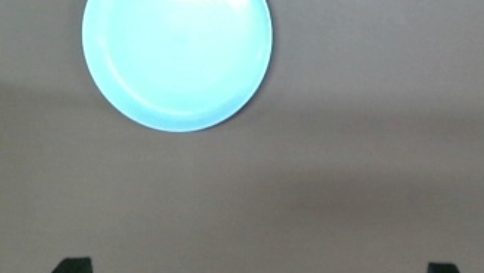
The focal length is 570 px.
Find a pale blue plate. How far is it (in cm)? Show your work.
Pixel: (176, 31)
Edges: (82, 35), (272, 35)
Apparent span = 272 − 82 = 190 px
Physical span ≈ 18.6 cm
Distance = focal length × physical span ÷ apparent span = 570 × 18.6 ÷ 190 = 55.8 cm
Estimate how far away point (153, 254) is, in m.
0.575
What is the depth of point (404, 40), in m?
0.543
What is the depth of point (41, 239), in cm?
58.4
